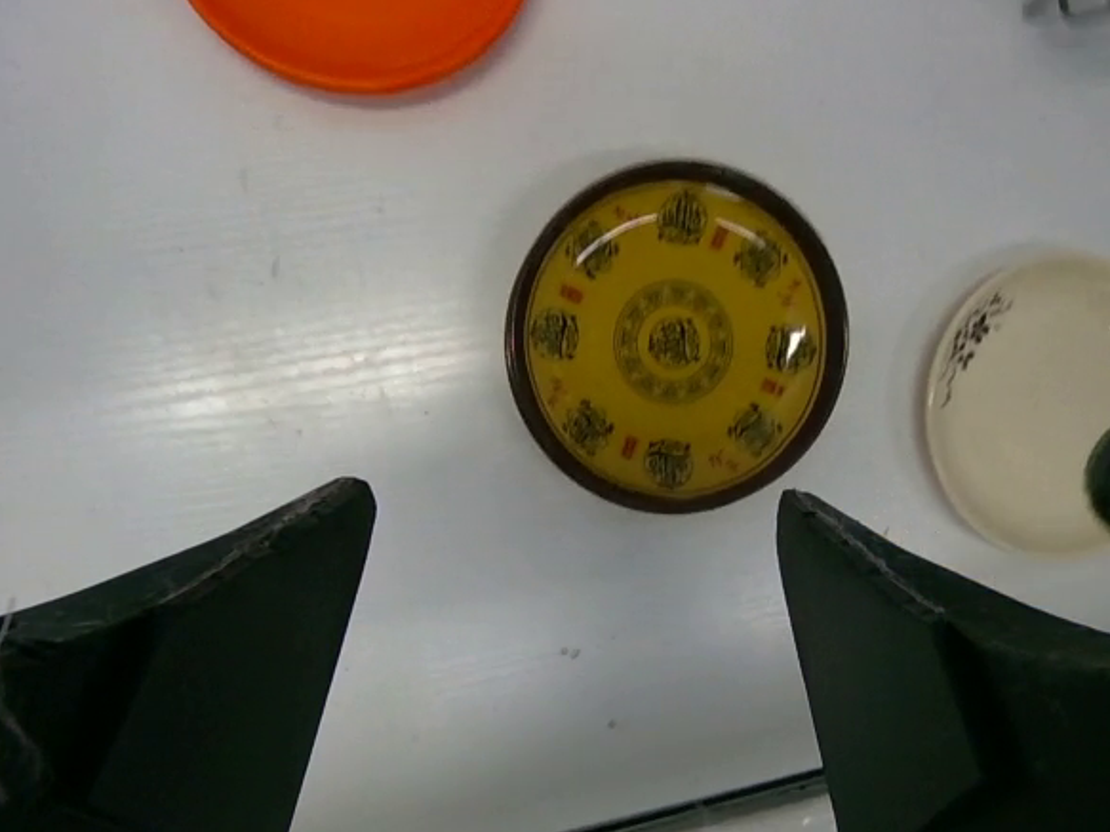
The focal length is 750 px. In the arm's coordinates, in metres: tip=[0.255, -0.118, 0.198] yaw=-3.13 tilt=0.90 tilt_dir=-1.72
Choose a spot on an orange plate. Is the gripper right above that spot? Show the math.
Orange plate: pixel (336, 21)
Going straight down, the gripper lands at: (505, 457)
Gap right in the image ≈ -0.072 m
Gap up in the image ≈ 0.180 m
Image right, in the arm's axes = (cos(yaw), sin(yaw)) = (cos(-3.13), sin(-3.13)) = (-1.000, -0.012)
Image up, in the arm's axes = (-sin(yaw), cos(yaw)) = (0.012, -1.000)
Move = gap right · image right + gap up · image up = -0.072 · (-1.000, -0.012) + 0.180 · (0.012, -1.000) = (0.074, -0.179) m
New position = tip + move = (0.255, -0.118) + (0.074, -0.179) = (0.329, -0.297) m
Length of the move = √(0.074² + (-0.179)²) = 0.194 m
Lined up (within 0.02 m)? 0.194 ≥ 0.02, so no
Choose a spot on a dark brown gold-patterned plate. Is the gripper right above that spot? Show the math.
Dark brown gold-patterned plate: pixel (678, 320)
Going straight down, the gripper lands at: (505, 457)
Gap right in the image ≈ 0.077 m
Gap up in the image ≈ 0.061 m
Image right, in the arm's axes = (cos(yaw), sin(yaw)) = (cos(-3.13), sin(-3.13)) = (-1.000, -0.012)
Image up, in the arm's axes = (-sin(yaw), cos(yaw)) = (0.012, -1.000)
Move = gap right · image right + gap up · image up = 0.077 · (-1.000, -0.012) + 0.061 · (0.012, -1.000) = (-0.076, -0.062) m
New position = tip + move = (0.255, -0.118) + (-0.076, -0.062) = (0.179, -0.180) m
Length of the move = √((-0.076)² + (-0.062)²) = 0.098 m
Lined up (within 0.02 m)? 0.098 ≥ 0.02, so no
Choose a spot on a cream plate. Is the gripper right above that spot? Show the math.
Cream plate: pixel (1063, 381)
Going straight down, the gripper lands at: (505, 457)
Gap right in the image ≈ 0.283 m
Gap up in the image ≈ 0.037 m
Image right, in the arm's axes = (cos(yaw), sin(yaw)) = (cos(-3.13), sin(-3.13)) = (-1.000, -0.012)
Image up, in the arm's axes = (-sin(yaw), cos(yaw)) = (0.012, -1.000)
Move = gap right · image right + gap up · image up = 0.283 · (-1.000, -0.012) + 0.037 · (0.012, -1.000) = (-0.283, -0.040) m
New position = tip + move = (0.255, -0.118) + (-0.283, -0.040) = (-0.028, -0.158) m
Length of the move = √((-0.283)² + (-0.040)²) = 0.286 m
Lined up (within 0.02 m)? 0.286 ≥ 0.02, so no
